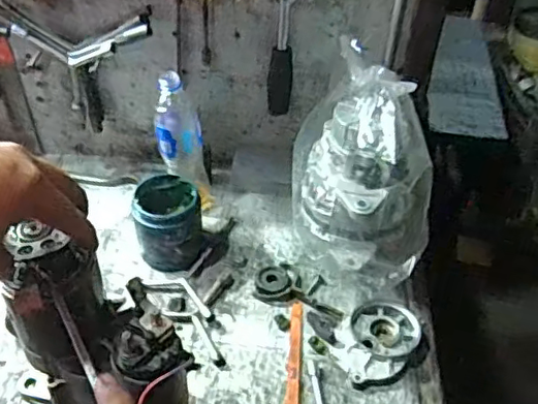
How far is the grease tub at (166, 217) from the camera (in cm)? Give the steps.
Edge pixels: (166, 173), (166, 272)
Physical size ≈ 13.5 cm
Size in the image = 272 - 173 = 99 px
Focal length ≈ 620 px
Depth = focal length · physical size / size in the image = 620 · 13.5 / 99 = 84.5 cm
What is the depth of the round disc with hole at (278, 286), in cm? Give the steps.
Edge pixels: (254, 282), (297, 282)
Physical size ≈ 5.7 cm
Size in the image = 297 - 254 = 43 px
Depth = focal length · physical size / size in the image = 620 · 5.7 / 43 = 82.2 cm
